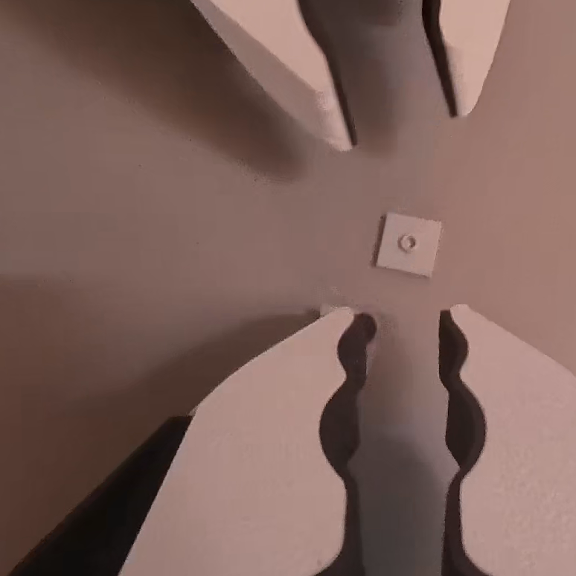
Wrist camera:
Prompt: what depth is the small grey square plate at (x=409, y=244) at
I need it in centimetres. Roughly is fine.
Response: Somewhere near 17 cm.

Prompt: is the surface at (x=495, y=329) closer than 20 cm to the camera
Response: yes

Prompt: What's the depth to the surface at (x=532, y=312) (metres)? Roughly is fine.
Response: Estimated at 0.16 m.

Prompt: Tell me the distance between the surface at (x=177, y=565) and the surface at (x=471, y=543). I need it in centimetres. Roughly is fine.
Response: Roughly 4 cm.

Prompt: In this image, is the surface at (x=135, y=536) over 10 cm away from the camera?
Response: no

